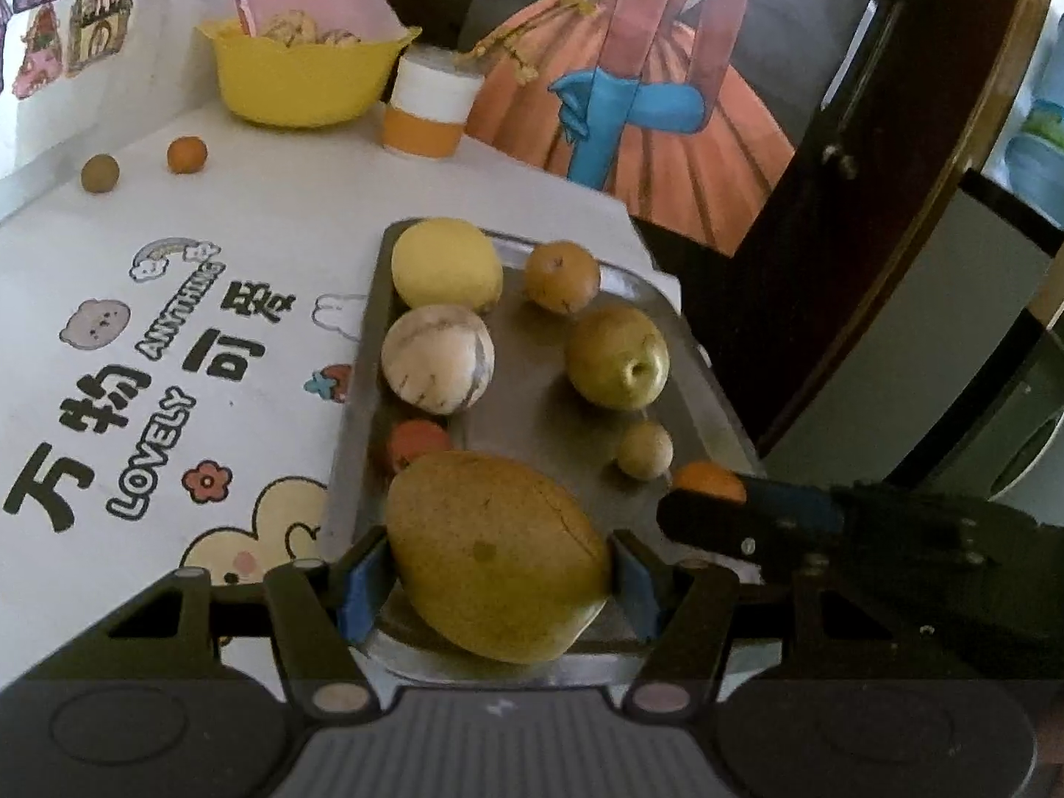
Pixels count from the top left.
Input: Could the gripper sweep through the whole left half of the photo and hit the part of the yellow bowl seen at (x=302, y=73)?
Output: Yes.
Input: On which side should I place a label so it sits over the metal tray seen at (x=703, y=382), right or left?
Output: Right.
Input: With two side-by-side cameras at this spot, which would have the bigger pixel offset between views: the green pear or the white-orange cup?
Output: The green pear.
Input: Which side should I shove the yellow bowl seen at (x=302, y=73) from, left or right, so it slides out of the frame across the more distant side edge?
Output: Left.
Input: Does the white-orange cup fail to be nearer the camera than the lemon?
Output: Yes.
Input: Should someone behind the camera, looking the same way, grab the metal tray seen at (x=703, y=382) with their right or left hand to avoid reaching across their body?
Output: Right.
